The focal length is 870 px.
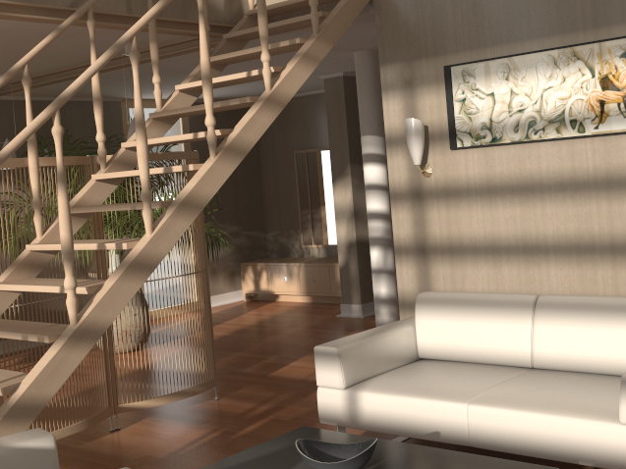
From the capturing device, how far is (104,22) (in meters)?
5.17

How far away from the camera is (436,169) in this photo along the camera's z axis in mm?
5094

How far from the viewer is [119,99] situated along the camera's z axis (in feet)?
30.6

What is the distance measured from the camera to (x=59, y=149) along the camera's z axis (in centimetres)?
372

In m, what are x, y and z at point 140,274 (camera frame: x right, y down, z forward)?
(-0.77, 0.18, 3.99)

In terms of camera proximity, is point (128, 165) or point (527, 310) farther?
point (128, 165)

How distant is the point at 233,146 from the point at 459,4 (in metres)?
1.58

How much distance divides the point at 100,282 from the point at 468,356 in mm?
1857

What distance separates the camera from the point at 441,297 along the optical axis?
4.65 metres

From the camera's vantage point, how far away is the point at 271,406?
555cm

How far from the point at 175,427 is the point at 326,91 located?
427cm

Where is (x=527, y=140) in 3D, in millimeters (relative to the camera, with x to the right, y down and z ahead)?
(1165, -509, 4658)

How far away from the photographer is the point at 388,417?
4.09m

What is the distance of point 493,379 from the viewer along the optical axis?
4088 mm

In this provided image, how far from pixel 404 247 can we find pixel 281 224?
215 inches

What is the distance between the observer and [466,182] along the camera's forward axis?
16.3 feet

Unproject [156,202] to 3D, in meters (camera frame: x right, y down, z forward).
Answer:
(-0.74, -0.15, 4.18)

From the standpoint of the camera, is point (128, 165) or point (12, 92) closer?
point (128, 165)

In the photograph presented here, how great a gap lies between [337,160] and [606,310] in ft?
15.9

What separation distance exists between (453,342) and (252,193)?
21.2ft

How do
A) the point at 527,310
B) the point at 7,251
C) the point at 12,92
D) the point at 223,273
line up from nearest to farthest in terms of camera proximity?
the point at 527,310 < the point at 12,92 < the point at 7,251 < the point at 223,273

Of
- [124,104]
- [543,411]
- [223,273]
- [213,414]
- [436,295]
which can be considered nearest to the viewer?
[543,411]

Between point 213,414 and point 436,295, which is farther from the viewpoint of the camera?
point 213,414
